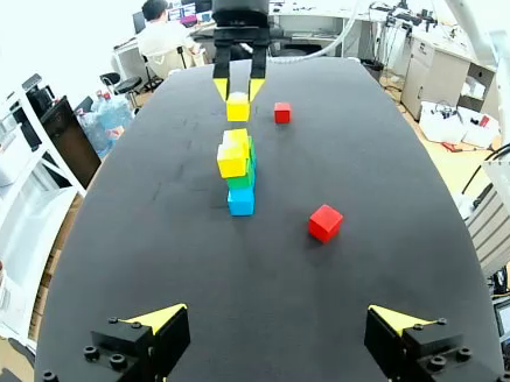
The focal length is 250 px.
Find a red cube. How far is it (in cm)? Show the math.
Position in the image: (326, 220)
Edges: (315, 237), (333, 209)
Apparent size = √((333 − 315)² + (237 − 209)²) = 33 px
True size ≈ 4.2 cm
Depth = focal length × true size / apparent size = 250 × 4.2 / 33 = 31.8 cm
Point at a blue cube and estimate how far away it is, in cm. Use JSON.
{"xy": [239, 197], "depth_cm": 31.8}
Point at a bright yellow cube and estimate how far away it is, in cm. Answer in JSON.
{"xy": [235, 138], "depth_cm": 30.0}
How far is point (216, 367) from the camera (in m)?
0.222
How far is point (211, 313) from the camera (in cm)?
25.8
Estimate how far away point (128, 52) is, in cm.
202.5
